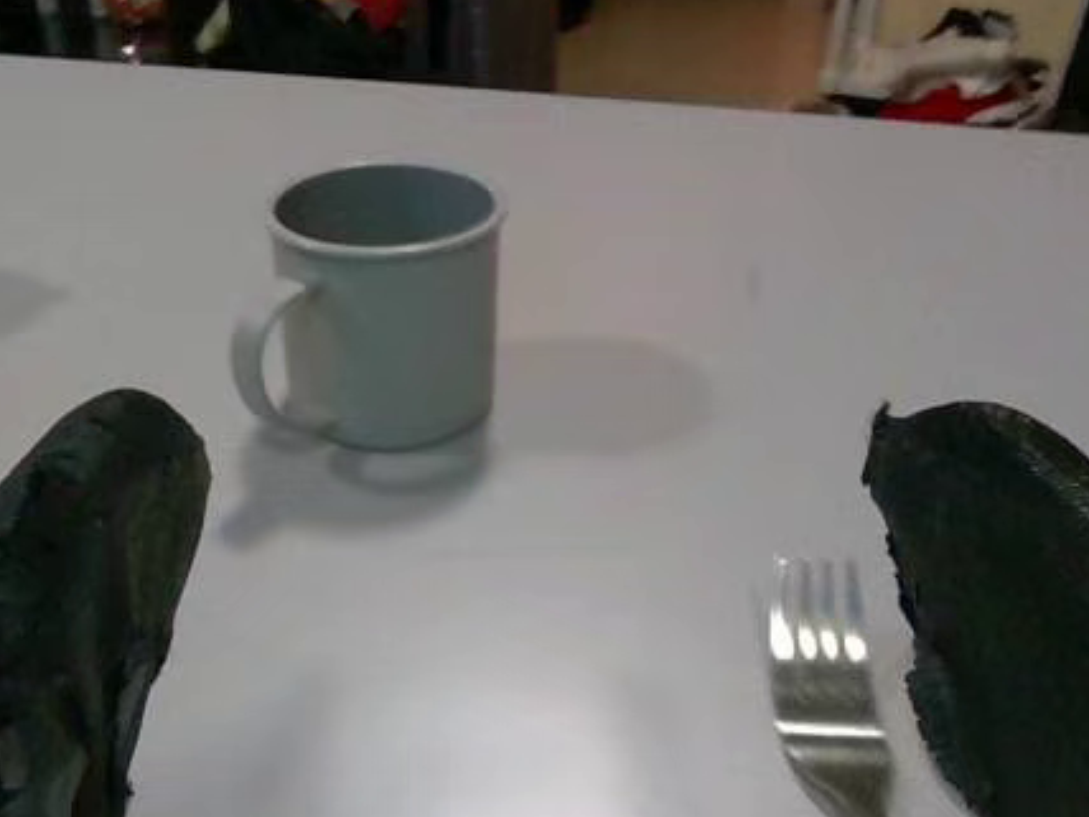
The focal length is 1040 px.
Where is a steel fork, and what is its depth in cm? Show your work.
Pixel: (838, 741)
Endpoints: (801, 783), (891, 765)
Span in the image = √((891 − 801)² + (783 − 765)²) = 92 px
True span ≈ 2.3 cm
Depth = focal length × true span ÷ span in the image = 1040 × 2.3 ÷ 92 = 26.0 cm
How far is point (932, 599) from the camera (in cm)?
9.0
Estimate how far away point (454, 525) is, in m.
0.323
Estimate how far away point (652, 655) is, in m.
0.278
